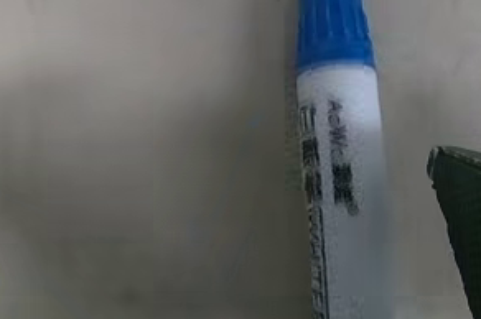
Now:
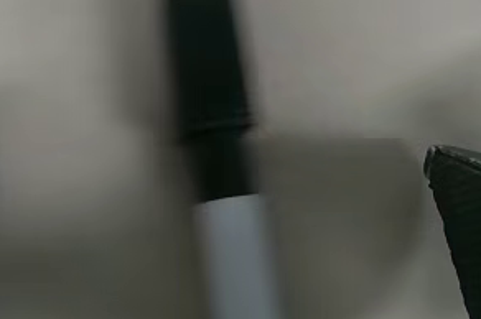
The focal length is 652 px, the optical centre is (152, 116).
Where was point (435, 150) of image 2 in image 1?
on the gripper
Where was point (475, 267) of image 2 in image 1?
on the gripper
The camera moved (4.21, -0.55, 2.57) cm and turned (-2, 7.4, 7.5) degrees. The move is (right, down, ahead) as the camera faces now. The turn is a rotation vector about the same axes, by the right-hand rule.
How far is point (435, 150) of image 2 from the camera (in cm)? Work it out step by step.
Same point in image 1: it moves with the camera, so can't triangulate
Depth by eye: about 9.0 cm
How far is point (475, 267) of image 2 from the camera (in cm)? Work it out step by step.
Same point in image 1: it moves with the camera, so can't triangulate
Depth by eye: about 8.7 cm
